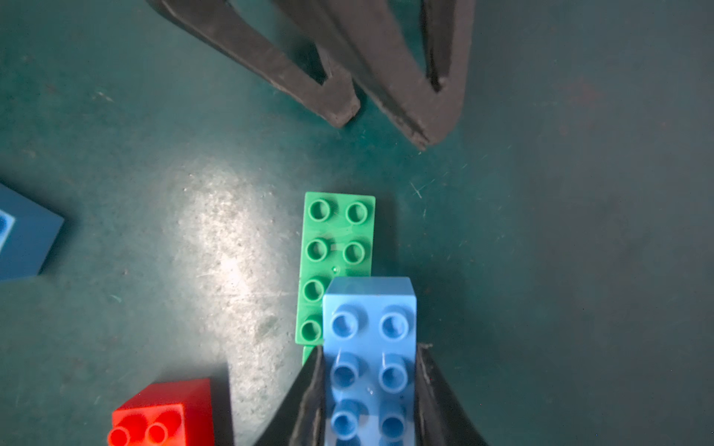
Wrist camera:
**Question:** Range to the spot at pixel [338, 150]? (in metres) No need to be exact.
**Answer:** 0.14

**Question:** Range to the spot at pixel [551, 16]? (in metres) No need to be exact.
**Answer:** 0.14

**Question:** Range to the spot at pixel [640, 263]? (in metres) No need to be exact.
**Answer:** 0.14

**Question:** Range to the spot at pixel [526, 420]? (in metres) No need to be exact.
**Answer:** 0.13

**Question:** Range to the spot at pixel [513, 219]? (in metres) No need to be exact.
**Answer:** 0.14

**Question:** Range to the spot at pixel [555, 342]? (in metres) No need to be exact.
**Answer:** 0.14

